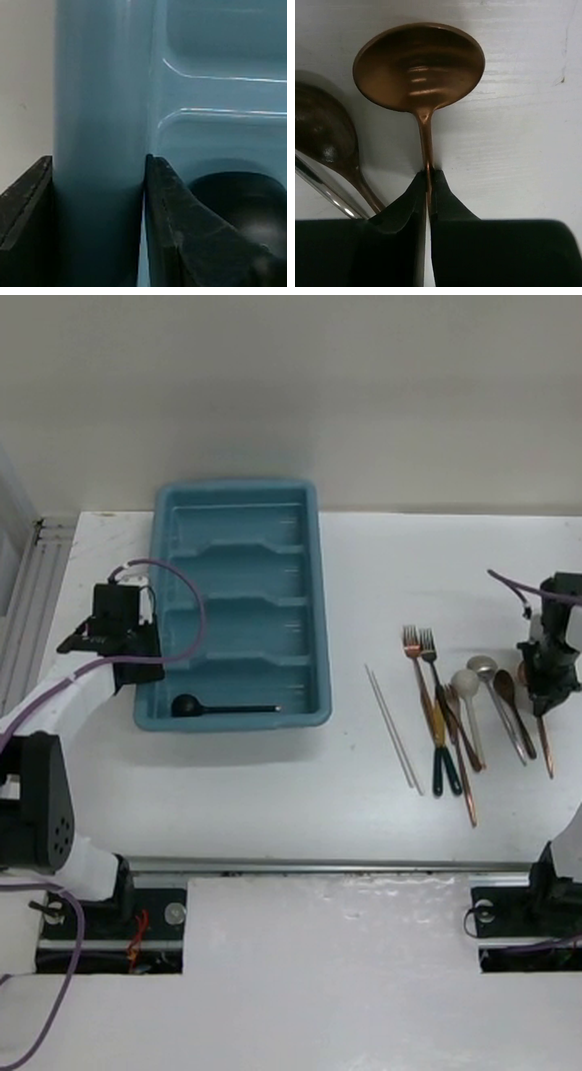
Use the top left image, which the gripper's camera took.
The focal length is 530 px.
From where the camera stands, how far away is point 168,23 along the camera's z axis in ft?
0.63

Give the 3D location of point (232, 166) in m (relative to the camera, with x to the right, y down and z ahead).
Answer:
(0.035, 0.009, 0.209)

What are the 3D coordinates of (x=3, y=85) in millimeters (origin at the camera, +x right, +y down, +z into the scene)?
(-55, -23, 201)

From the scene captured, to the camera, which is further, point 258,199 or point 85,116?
point 258,199

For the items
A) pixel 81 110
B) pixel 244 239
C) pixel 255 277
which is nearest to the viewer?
pixel 255 277

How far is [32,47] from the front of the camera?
0.649ft

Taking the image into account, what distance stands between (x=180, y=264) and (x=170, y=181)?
0.147 feet

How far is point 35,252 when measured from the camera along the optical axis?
10.1cm

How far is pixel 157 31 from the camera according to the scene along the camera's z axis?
193 mm

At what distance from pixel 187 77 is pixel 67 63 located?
8.9cm

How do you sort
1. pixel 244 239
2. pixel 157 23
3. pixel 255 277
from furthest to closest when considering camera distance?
pixel 157 23, pixel 244 239, pixel 255 277

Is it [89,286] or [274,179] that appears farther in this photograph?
[274,179]

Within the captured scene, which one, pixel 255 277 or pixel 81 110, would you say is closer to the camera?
pixel 255 277

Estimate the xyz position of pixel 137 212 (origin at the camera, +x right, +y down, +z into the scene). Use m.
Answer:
(-0.002, 0.017, 0.129)

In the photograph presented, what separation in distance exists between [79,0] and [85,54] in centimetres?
1.2

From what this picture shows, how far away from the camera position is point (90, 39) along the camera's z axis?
0.372 feet

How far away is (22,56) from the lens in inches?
7.82

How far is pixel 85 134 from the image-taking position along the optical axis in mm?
118

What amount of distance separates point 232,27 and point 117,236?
103 millimetres

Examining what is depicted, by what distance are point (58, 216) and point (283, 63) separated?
11.5cm

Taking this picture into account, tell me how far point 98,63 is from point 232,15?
3.76 inches

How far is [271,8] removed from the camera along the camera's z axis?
0.638 ft

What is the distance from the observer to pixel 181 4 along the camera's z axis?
19.2 centimetres
